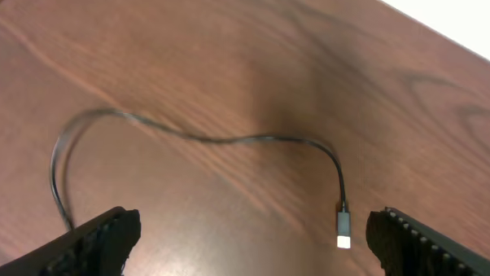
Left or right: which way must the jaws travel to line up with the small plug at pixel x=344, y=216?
Right

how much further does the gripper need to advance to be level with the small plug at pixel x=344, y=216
Approx. 16.2 cm

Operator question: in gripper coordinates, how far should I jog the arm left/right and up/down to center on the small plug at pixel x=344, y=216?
Right by 10.5 cm, then down by 15.4 cm

